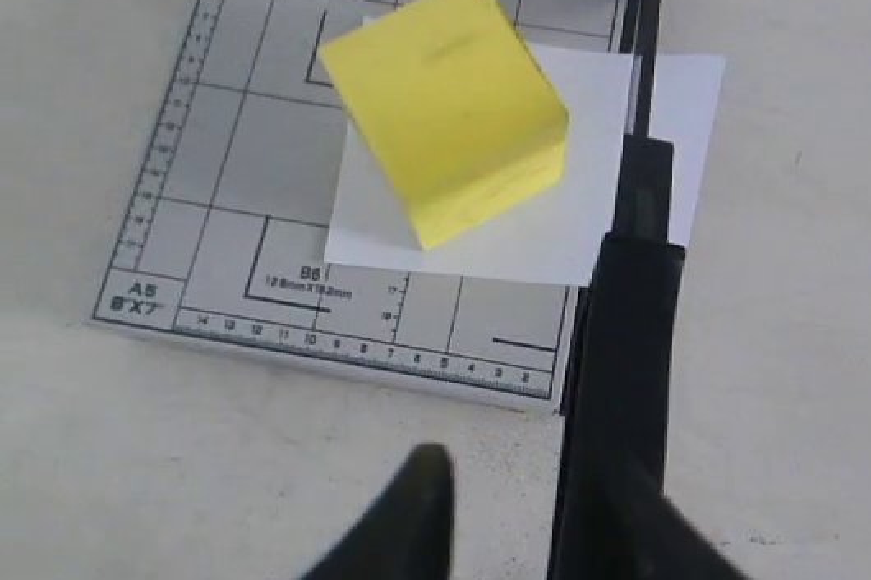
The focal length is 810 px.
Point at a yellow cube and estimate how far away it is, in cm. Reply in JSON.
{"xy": [447, 96], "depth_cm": 25.6}
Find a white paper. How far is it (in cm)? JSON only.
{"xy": [546, 240], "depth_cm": 30.5}
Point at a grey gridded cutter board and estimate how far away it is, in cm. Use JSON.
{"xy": [217, 268], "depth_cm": 30.3}
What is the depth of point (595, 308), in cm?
17.8
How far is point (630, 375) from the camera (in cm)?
17.0
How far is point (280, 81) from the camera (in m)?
0.324
